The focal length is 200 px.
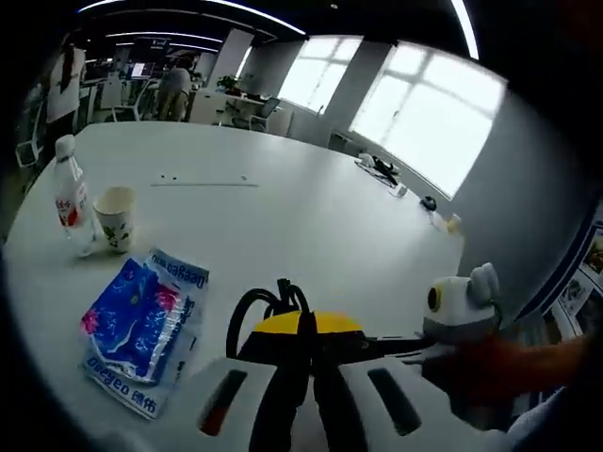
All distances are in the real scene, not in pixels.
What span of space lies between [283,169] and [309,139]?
111.03 inches

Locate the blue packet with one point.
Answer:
[132, 315]

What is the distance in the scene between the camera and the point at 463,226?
1660mm

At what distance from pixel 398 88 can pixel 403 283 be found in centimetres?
273.0

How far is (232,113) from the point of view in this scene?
133.26 inches

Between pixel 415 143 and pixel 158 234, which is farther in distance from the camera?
pixel 415 143

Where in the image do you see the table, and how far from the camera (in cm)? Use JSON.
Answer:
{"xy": [311, 217], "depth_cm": 50.5}

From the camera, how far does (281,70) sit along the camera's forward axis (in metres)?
3.660

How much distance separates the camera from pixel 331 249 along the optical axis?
16.97 inches

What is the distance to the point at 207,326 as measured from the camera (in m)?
0.198

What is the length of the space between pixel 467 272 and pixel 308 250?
220.5cm

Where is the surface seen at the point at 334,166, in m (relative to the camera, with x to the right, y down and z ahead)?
(0.145, -0.314, 1.036)

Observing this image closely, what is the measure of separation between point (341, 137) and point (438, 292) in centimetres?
232.1

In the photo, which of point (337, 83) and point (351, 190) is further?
point (337, 83)

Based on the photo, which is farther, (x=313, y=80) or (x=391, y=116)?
(x=313, y=80)

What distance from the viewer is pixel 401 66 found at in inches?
73.97

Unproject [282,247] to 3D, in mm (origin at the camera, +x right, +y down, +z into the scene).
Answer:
(-49, 43, 372)

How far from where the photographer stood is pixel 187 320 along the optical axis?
0.595 ft

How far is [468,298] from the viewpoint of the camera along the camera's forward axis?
0.126 metres
